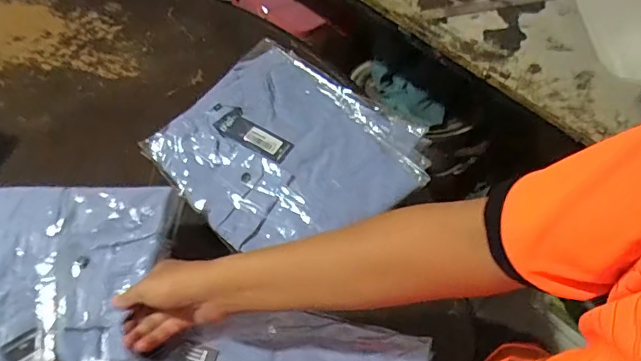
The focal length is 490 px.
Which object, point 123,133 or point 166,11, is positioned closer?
point 123,133

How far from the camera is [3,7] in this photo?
2.993 feet

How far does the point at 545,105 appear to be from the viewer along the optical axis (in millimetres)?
787

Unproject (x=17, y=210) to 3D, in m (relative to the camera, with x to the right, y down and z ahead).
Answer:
(-0.343, 0.034, 0.549)

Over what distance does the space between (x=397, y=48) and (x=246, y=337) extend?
98.3 centimetres

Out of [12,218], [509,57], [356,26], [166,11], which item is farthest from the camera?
[356,26]

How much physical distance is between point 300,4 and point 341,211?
87.5 cm

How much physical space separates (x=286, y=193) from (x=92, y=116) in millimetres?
347

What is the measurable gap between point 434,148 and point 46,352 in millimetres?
1032

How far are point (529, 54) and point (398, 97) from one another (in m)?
0.48

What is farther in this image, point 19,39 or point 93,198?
point 19,39

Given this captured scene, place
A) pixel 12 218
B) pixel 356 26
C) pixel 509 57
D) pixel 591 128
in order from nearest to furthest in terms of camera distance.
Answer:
1. pixel 12 218
2. pixel 591 128
3. pixel 509 57
4. pixel 356 26

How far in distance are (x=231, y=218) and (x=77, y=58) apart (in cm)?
46.1

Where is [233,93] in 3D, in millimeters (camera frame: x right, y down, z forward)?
(-132, -131, 738)

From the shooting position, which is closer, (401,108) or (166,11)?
(166,11)

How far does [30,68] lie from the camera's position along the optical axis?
2.708ft

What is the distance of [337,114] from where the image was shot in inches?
29.18

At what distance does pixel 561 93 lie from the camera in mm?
801

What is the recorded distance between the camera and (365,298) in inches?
16.79

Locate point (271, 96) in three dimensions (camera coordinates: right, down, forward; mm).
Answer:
(-75, -127, 739)

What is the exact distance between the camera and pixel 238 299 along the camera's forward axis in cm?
45.8

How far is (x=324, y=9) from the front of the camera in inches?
50.61

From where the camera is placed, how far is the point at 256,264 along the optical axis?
452mm
